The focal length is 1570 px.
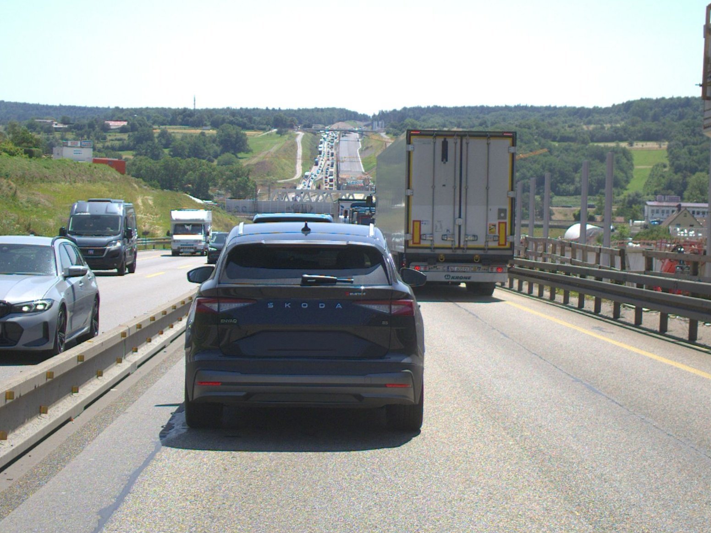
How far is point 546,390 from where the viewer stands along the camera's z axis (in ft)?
52.1

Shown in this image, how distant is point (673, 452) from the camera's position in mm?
11489

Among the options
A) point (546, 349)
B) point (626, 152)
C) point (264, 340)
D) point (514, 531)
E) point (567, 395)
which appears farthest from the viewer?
point (626, 152)

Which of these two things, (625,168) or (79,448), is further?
(625,168)

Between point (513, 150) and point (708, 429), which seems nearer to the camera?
point (708, 429)

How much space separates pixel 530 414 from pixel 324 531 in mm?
5700

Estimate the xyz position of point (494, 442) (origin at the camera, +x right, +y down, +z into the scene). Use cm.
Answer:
(104, 131, 1179)

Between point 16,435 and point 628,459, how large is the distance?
4.23 meters

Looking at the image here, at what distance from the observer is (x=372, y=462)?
35.1 ft

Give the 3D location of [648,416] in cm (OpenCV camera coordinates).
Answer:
(254, 130, 1367)

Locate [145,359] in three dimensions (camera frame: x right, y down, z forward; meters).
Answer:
(-2.31, 1.02, 17.19)

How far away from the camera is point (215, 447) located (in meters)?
11.2

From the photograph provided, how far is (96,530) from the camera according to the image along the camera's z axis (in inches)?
319

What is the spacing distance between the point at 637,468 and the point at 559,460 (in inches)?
22.7

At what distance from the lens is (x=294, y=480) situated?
979 cm

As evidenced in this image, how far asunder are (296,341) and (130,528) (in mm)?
2975

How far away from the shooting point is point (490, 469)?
1043 cm

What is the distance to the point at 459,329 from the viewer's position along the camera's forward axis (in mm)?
25392

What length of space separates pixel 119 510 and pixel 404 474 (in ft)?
6.92

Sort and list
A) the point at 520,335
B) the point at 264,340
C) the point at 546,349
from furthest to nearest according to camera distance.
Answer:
1. the point at 520,335
2. the point at 546,349
3. the point at 264,340

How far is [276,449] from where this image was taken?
1123 centimetres

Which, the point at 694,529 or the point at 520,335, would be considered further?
the point at 520,335

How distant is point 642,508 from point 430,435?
2750mm
